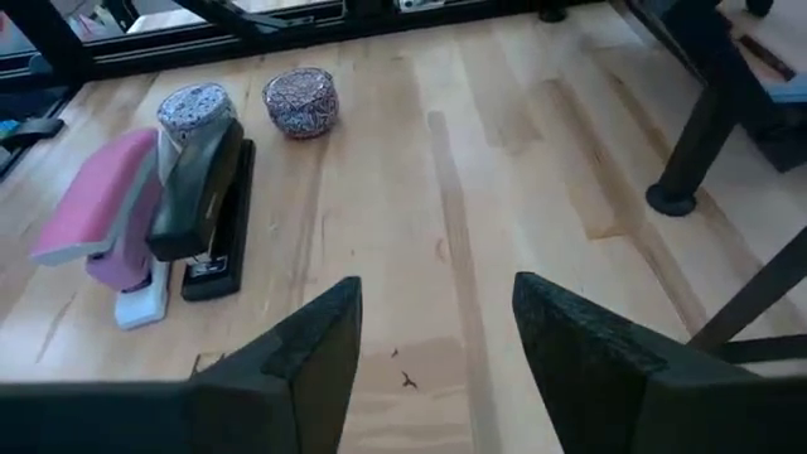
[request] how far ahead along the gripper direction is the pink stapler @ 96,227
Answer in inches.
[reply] Roughly 4.4 inches
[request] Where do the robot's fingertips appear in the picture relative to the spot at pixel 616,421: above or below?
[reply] Above
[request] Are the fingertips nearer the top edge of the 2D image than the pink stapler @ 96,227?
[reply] No
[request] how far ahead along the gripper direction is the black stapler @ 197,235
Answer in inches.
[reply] Roughly 4.8 inches
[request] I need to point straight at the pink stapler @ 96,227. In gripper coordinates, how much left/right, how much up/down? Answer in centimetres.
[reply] 17.8 centimetres to the left; 2.3 centimetres down
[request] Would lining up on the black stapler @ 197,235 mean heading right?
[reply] No
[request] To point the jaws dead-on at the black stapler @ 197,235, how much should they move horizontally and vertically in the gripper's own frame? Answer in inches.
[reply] 5.1 inches to the left; 1.2 inches down
